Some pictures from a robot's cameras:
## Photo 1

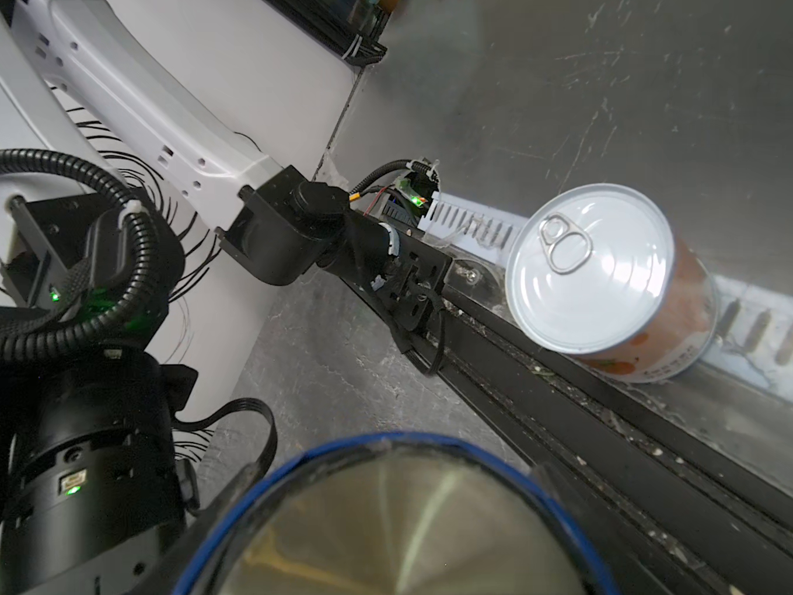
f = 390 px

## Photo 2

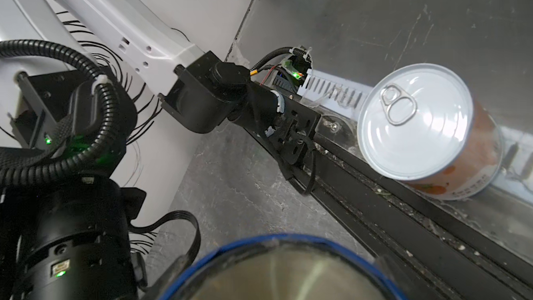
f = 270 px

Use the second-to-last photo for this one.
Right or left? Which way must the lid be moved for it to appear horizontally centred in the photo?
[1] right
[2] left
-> [2]
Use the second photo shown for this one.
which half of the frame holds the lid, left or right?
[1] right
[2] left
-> [1]
